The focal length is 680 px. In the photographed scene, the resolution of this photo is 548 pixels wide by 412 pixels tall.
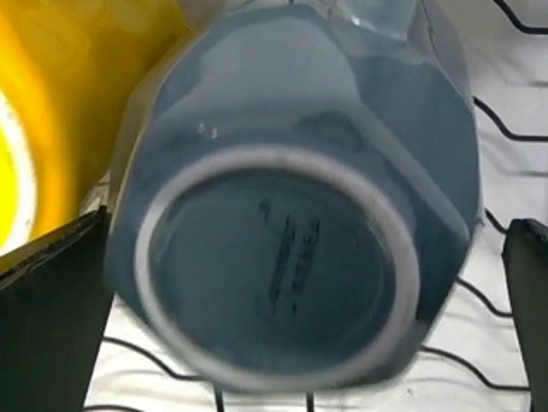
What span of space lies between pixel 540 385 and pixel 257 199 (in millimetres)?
64

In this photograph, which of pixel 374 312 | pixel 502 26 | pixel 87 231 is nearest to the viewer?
pixel 374 312

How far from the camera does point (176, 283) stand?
11.4 centimetres

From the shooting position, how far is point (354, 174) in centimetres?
9.9

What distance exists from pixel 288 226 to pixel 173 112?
2.5 centimetres

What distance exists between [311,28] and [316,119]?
0.022 meters

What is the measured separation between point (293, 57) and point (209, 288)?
0.040 meters

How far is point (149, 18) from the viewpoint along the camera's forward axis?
187 millimetres

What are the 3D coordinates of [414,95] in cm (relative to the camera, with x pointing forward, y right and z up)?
(11.0, 2.3, 1.8)

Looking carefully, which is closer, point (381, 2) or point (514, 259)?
point (381, 2)

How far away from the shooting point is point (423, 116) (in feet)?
0.359

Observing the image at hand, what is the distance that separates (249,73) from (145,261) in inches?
1.36

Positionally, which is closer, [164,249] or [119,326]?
[164,249]

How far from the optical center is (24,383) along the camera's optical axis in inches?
4.36

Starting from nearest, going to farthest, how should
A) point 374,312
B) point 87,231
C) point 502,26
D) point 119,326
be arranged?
point 374,312 → point 87,231 → point 502,26 → point 119,326

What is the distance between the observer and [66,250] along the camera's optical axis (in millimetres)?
125

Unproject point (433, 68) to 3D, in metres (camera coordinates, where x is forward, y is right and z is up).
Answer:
(0.116, 0.028, 0.024)

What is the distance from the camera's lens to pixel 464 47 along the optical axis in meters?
0.219

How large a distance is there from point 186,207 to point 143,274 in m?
0.015

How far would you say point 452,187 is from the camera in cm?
10.8

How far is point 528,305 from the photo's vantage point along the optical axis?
0.131 meters

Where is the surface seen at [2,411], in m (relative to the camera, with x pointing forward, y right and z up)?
(0.105, -0.039, -0.030)

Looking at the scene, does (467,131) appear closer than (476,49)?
Yes
